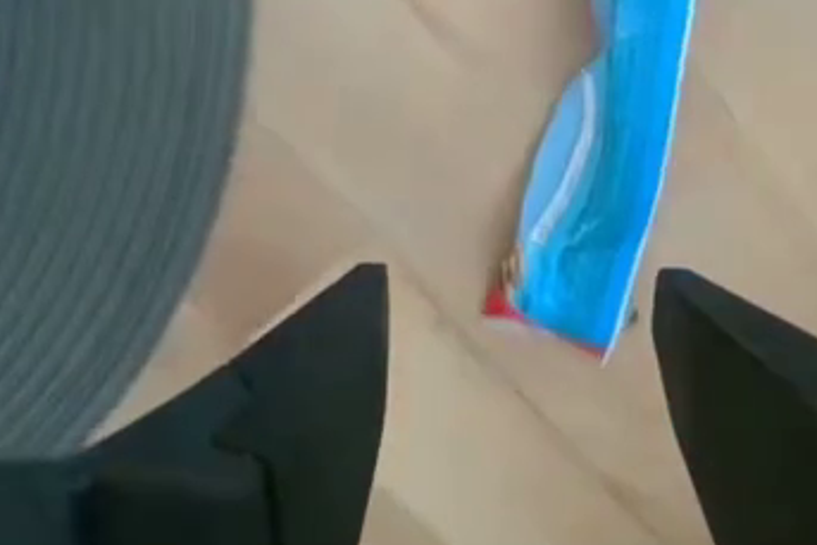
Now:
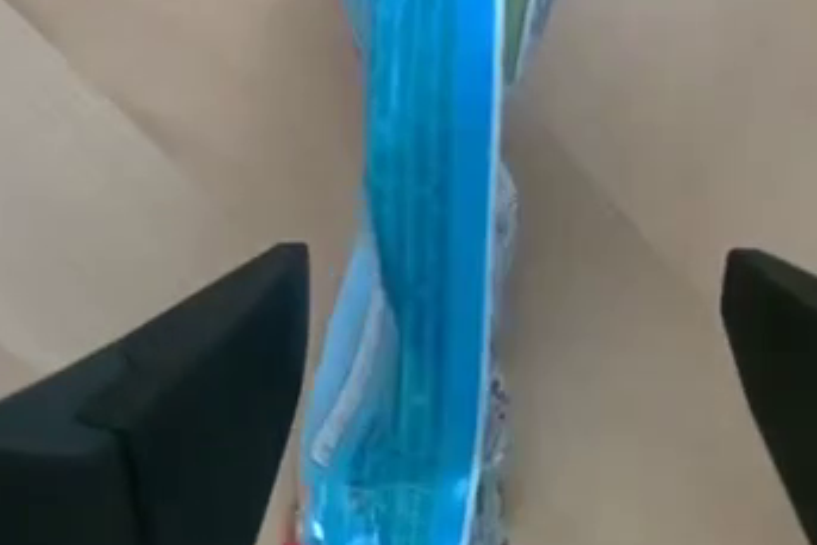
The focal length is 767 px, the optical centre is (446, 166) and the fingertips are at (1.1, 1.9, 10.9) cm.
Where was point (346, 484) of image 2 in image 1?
[559, 250]
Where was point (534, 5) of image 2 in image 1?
out of view
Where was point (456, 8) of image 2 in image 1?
out of view
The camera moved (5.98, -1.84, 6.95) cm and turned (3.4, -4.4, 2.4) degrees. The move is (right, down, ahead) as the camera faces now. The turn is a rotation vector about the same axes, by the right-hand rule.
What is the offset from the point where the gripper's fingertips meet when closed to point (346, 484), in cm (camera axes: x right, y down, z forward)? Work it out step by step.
In image 1: (559, 250)
Lens distortion: small
With the camera's turn undone = (559, 250) rotated by (-3.4, 4.4, -2.4) degrees = (626, 292)
Parallax in x = 626 − 346 = 280 px
Pixels from centre = 626 − 446 = 180 px
Depth = (focal length × move right − pixels from centre × move ahead) ÷ parallax = (767 × 5.98 − 180 × 6.95) ÷ 280 = (4586.66 − 1251) ÷ 280 = 3335.66 ÷ 280 = 11.9 cm
Right of the camera = (x − centre x) × depth ÷ focal length = (346 − 446) × 11.9 ÷ 767 = -1.6 cm
Down from the camera = (y − centre y) × depth ÷ focal length = (484 − 166) × 11.9 ÷ 767 = 4.9 cm
From the fingertips = (right, down, depth) − fingertips = (-1.6, 4.9, 11.9) − (1.1, 1.9, 10.9) = (-2.7, 3.0, 1.0) cm
Between the fingers? no
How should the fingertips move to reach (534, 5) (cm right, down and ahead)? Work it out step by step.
In image 1: out of view, so can't triangulate
Depth by eye ≈ 10.7 cm
Right of the camera = (x − centre x) × depth ÷ focal length = (534 − 446) × 10.7 ÷ 767 = 1.2 cm
Down from the camera = (y − centre y) × depth ÷ focal length = (5 − 166) × 10.7 ÷ 767 = -2.2 cm
From the fingertips = (right, down, depth) − fingertips = (1.2, -2.2, 10.7) − (1.1, 1.9, 10.9) = (0.1, -4.1, -0.2) cm
Between the fingers? no
